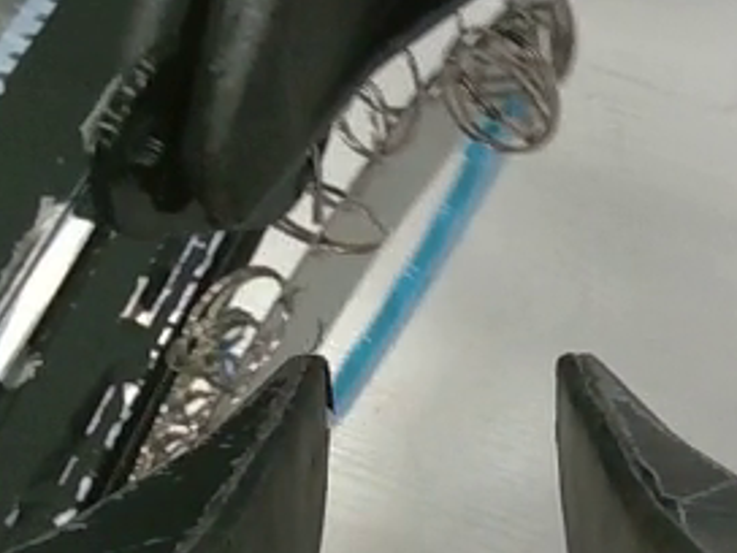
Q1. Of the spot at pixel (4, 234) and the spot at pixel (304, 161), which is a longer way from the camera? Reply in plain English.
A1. The spot at pixel (4, 234).

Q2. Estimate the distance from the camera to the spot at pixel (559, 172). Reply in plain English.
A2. It's roughly 437 mm from the lens.

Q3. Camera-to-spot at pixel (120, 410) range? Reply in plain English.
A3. Estimated at 392 mm.

